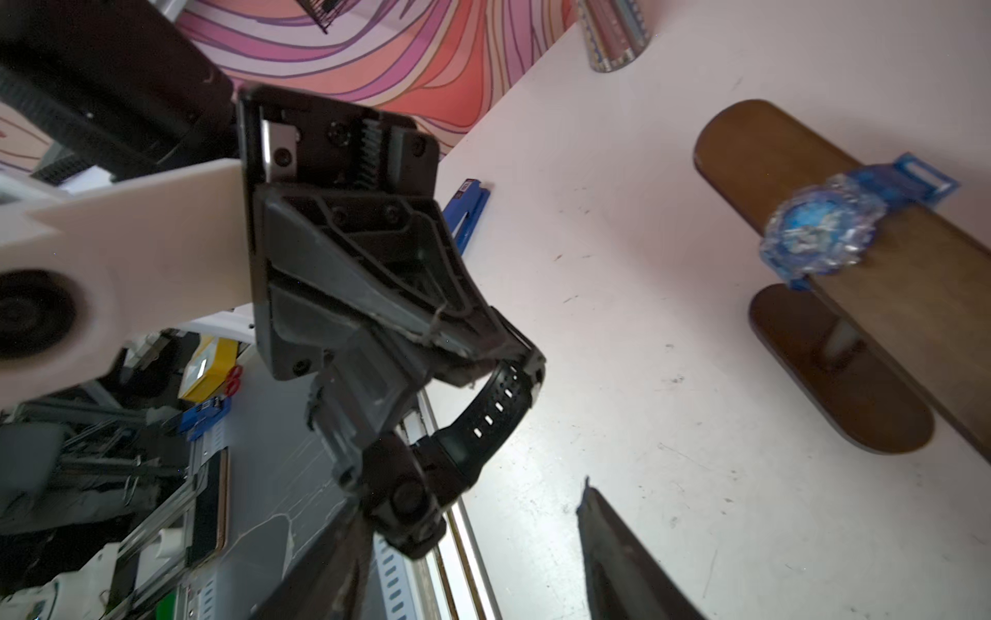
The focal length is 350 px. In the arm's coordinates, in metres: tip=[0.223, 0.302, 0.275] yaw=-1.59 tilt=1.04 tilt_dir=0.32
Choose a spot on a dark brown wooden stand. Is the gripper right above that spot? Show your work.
Dark brown wooden stand: pixel (882, 343)
Spot straight below the gripper: (630, 508)
Offset right in the picture ≈ 0.136 m
Offset up in the picture ≈ 0.060 m
Picture right, in the arm's axes = (cos(yaw), sin(yaw)) = (cos(-1.59), sin(-1.59)) = (-0.019, -1.000)
Picture up, in the arm's axes = (-sin(yaw), cos(yaw)) = (1.000, -0.019)
Move = offset right · picture right + offset up · picture up = 0.136 · (-0.019, -1.000) + 0.060 · (1.000, -0.019) = (0.057, -0.137) m
Target = tip + move = (0.223, 0.302) + (0.057, -0.137) = (0.280, 0.165) m
Distance to move = √(0.057² + (-0.137)²) = 0.148 m
Lined up (within 0.02 m)? 0.148 ≥ 0.02, so no
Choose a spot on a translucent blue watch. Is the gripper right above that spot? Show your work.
Translucent blue watch: pixel (820, 227)
Spot straight below the gripper: (630, 508)
Offset right in the picture ≈ 0.129 m
Offset up in the picture ≈ 0.108 m
Picture right, in the arm's axes = (cos(yaw), sin(yaw)) = (cos(-1.59), sin(-1.59)) = (-0.019, -1.000)
Picture up, in the arm's axes = (-sin(yaw), cos(yaw)) = (1.000, -0.019)
Move = offset right · picture right + offset up · picture up = 0.129 · (-0.019, -1.000) + 0.108 · (1.000, -0.019) = (0.106, -0.131) m
Target = tip + move = (0.223, 0.302) + (0.106, -0.131) = (0.329, 0.171) m
Distance to move = √(0.106² + (-0.131)²) = 0.169 m
Lined up (within 0.02 m)? 0.169 ≥ 0.02, so no
